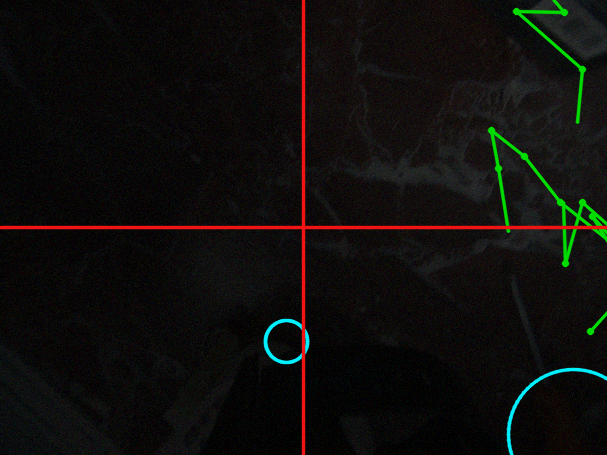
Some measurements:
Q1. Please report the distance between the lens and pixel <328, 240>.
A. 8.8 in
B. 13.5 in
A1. A.

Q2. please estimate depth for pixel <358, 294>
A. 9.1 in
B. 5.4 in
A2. A.

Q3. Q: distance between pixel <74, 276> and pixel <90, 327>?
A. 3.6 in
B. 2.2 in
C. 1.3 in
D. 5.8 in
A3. B.

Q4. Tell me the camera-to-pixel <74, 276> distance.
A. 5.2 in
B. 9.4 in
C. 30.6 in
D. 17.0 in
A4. B.

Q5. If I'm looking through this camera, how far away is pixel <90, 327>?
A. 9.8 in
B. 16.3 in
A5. A.

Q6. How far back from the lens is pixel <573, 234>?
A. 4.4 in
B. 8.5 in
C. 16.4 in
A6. B.

